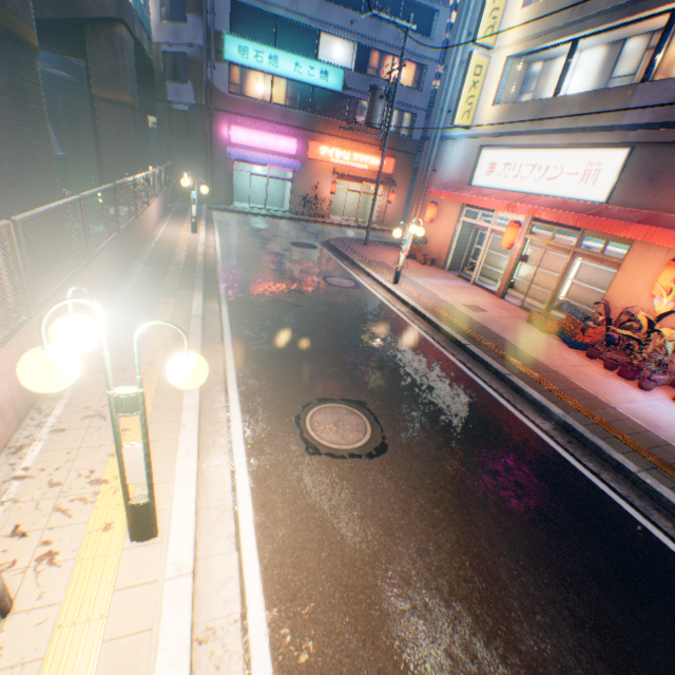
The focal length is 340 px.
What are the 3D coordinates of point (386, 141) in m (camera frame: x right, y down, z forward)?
(2.44, -9.73, 16.78)

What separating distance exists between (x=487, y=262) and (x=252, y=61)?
62.9 ft

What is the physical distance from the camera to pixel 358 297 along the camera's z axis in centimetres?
1122

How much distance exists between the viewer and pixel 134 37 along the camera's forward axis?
57.7 feet

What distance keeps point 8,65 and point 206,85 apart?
17254 mm

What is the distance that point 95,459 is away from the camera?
12.6ft

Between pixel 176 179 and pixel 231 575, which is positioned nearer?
pixel 231 575

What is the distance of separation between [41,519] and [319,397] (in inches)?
148

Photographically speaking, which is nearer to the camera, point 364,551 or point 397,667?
point 397,667

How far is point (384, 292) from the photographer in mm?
12203

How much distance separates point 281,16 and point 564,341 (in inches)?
972

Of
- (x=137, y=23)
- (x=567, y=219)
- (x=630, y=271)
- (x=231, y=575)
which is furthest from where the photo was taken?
(x=137, y=23)

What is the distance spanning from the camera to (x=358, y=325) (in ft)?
29.9

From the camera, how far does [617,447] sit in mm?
5688

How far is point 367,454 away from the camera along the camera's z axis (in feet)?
16.0

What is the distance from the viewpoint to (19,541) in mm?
2961

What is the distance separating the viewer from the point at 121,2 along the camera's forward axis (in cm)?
1512

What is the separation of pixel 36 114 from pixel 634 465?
14.0 metres

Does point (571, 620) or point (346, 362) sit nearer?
point (571, 620)

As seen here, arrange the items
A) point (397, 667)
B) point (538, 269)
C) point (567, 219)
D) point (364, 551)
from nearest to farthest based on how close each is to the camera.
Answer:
point (397, 667), point (364, 551), point (567, 219), point (538, 269)

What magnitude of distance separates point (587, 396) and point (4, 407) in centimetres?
964

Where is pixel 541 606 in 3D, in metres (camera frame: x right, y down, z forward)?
(2.05, 2.71, 3.39)

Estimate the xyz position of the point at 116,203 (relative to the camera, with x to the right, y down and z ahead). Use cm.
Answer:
(-526, -320, 804)
